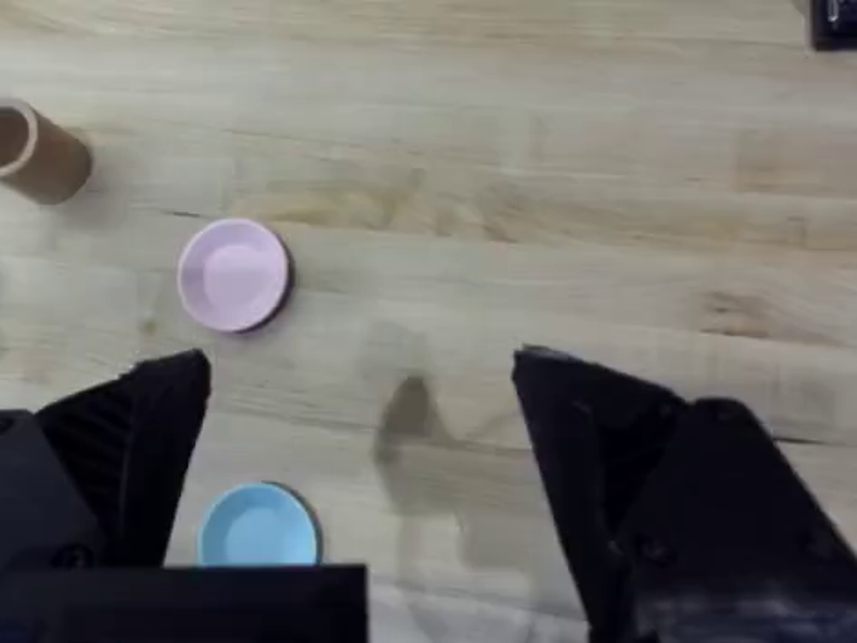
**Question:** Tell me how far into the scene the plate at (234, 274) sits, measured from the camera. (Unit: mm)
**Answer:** 465 mm

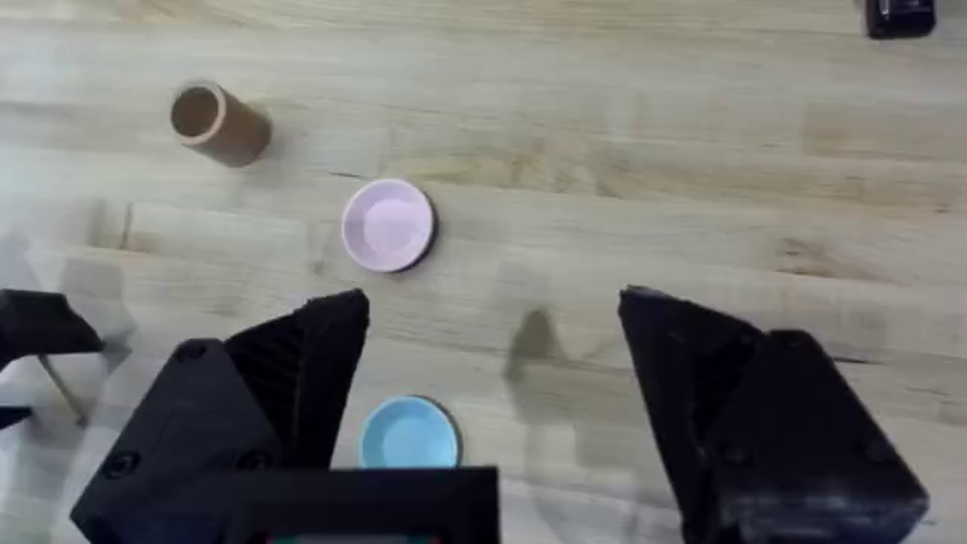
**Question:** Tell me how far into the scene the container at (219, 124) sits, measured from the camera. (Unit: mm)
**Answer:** 449 mm

